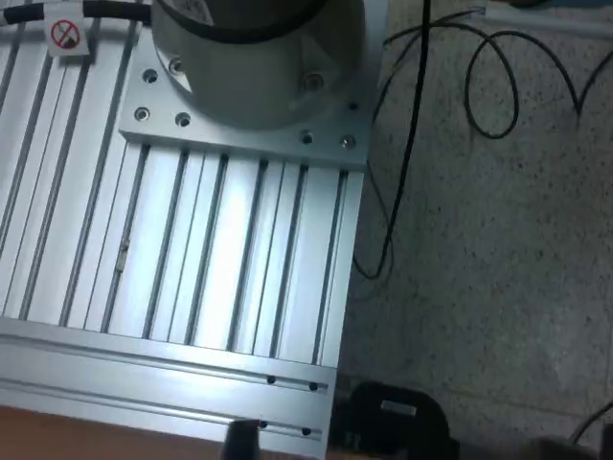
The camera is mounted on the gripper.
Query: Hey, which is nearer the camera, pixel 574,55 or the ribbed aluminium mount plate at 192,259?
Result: the ribbed aluminium mount plate at 192,259
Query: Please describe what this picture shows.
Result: The picture shows a grooved metal surface with a cylindrical base bolted to it by a square plate, beside a speckled floor with dark cables.
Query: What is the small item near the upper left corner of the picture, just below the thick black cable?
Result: A tag with a red prohibition symbol.
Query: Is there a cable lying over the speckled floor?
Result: Yes, there is.
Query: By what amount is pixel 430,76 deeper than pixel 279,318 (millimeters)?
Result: about 854 mm
